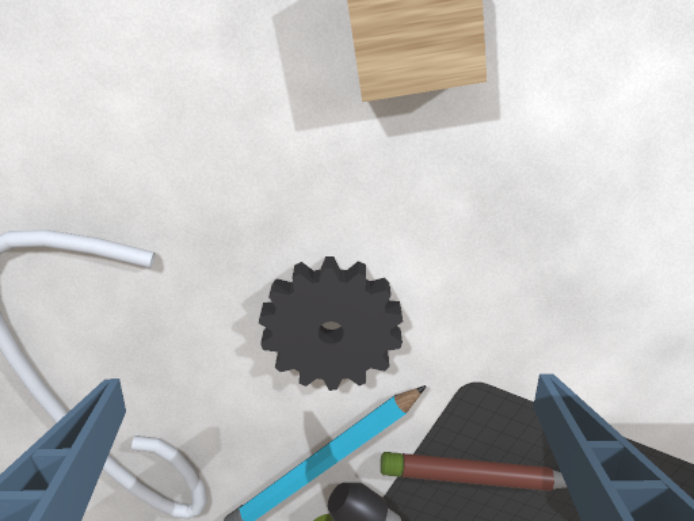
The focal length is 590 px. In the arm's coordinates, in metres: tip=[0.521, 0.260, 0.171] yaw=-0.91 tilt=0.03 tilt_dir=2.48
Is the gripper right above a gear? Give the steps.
Gear: pixel (340, 305)
Spot straight below the gripper: (337, 245)
Offset right in the picture: about 0.001 m
Offset up in the picture: about -0.020 m
Picture right, in the arm's axes = (cos(yaw), sin(yaw)) = (cos(-0.91), sin(-0.91)) = (0.614, -0.790)
Picture up, in the arm's axes = (-sin(yaw), cos(yaw)) = (0.790, 0.614)
Move = offset right * picture right + offset up * picture up = 0.001 * (0.614, -0.790) + (-0.020) * (0.790, 0.614) = (-0.015, -0.013) m
Goal = tip + move = (0.521, 0.260) + (-0.015, -0.013) = (0.506, 0.247) m
Length of the move = sqrt((-0.015)^2 + (-0.013)^2) = 0.01985 m
Lined up (within 0.02 m)? 0.01985 < 0.02, so yes
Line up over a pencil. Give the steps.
Pencil: pixel (327, 456)
Spot straight below the gripper: (337, 245)
Offset right in the picture: about -0.004 m
Offset up in the picture: about -0.095 m
Picture right, in the arm's axes = (cos(yaw), sin(yaw)) = (cos(-0.91), sin(-0.91)) = (0.614, -0.790)
Picture up, in the arm's axes = (-sin(yaw), cos(yaw)) = (0.790, 0.614)
Move = offset right * picture right + offset up * picture up = -0.004 * (0.614, -0.790) + (-0.095) * (0.790, 0.614) = (-0.078, -0.055) m
Goal = tip + move = (0.521, 0.260) + (-0.078, -0.055) = (0.443, 0.205) m
Length of the move = sqrt((-0.078)^2 + (-0.055)^2) = 0.095 m
Lined up before the move (within 0.02 m)? 0.095 >= 0.02, so no
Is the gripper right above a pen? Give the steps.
Pen: pixel (471, 471)
Spot straight below the gripper: (337, 245)
Offset right in the picture: about 0.057 m
Offset up in the picture: about -0.103 m
Picture right, in the arm's axes = (cos(yaw), sin(yaw)) = (cos(-0.91), sin(-0.91)) = (0.614, -0.790)
Picture up, in the arm's axes = (-sin(yaw), cos(yaw)) = (0.790, 0.614)
Move = offset right * picture right + offset up * picture up = 0.057 * (0.614, -0.790) + (-0.103) * (0.790, 0.614) = (-0.046, -0.108) m
Goal = tip + move = (0.521, 0.260) + (-0.046, -0.108) = (0.475, 0.152) m
Length of the move = sqrt((-0.046)^2 + (-0.108)^2) = 0.117 m
Lined up (within 0.02 m)? 0.117 >= 0.02, so no
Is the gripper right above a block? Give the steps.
Block: pixel (416, 45)
Spot straight below the gripper: (337, 245)
Offset right in the picture: about 0.023 m
Offset up in the picture: about 0.072 m
Picture right, in the arm's axes = (cos(yaw), sin(yaw)) = (cos(-0.91), sin(-0.91)) = (0.614, -0.790)
Picture up, in the arm's axes = (-sin(yaw), cos(yaw)) = (0.790, 0.614)
Move = offset right * picture right + offset up * picture up = 0.023 * (0.614, -0.790) + 0.072 * (0.790, 0.614) = (0.071, 0.026) m
Goal = tip + move = (0.521, 0.260) + (0.071, 0.026) = (0.592, 0.286) m
Length of the move = sqrt(0.071^2 + 0.026^2) = 0.076 m
Lined up (within 0.02 m)? 0.076 >= 0.02, so no
